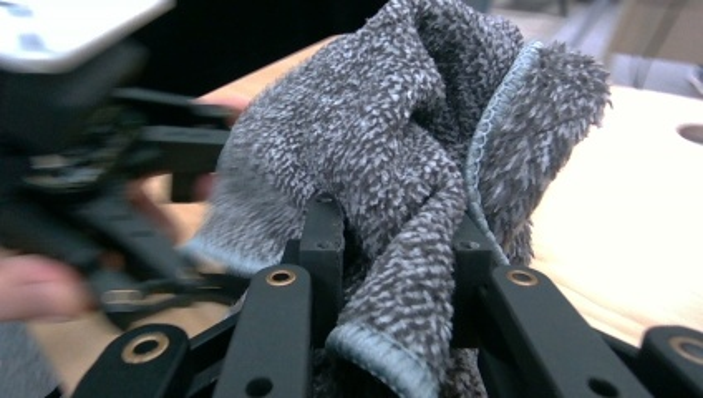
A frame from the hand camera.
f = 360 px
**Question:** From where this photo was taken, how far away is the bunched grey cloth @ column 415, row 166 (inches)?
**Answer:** 3.3 inches

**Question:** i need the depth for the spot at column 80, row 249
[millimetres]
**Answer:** 123 millimetres

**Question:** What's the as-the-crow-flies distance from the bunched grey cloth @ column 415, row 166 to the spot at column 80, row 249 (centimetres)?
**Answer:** 11.7 centimetres

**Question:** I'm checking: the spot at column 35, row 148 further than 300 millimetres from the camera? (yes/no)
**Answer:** no

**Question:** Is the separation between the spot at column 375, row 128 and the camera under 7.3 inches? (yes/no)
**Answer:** yes

